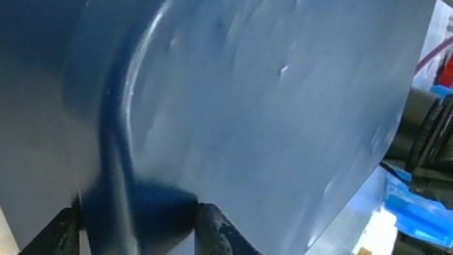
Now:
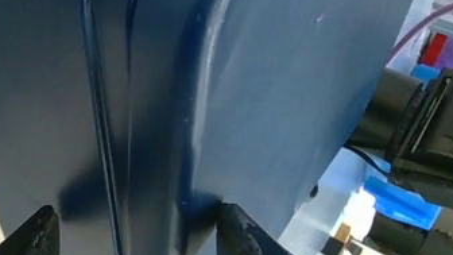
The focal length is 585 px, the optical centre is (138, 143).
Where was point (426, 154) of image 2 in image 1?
[442, 162]
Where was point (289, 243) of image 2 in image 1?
out of view
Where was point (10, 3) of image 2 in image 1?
moved
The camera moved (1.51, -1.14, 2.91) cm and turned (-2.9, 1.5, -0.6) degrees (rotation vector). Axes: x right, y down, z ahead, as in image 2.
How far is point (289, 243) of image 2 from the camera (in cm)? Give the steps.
Match in image 1: out of view, so can't triangulate
Estimated depth: about 62.9 cm
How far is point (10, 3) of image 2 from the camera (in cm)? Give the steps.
Match in image 1: it moved, so can't triangulate
Estimated depth: about 10.2 cm
